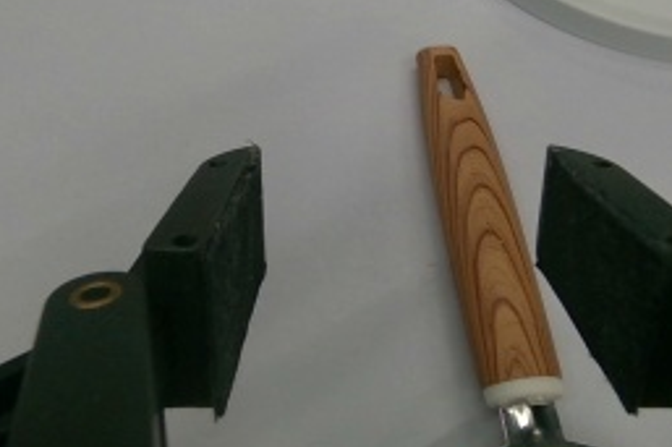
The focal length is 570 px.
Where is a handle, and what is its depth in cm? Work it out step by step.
Pixel: (490, 257)
Opposite edges: (446, 235), (517, 218)
Apparent size = √((517 - 446)² + (235 - 218)²) = 73 px
Actual size ≈ 2.0 cm
Distance from the camera = focal length × actual size / apparent size = 570 × 2.0 / 73 = 15.6 cm
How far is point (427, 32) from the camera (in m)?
0.221
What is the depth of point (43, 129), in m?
0.194
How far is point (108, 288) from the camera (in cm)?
6.9
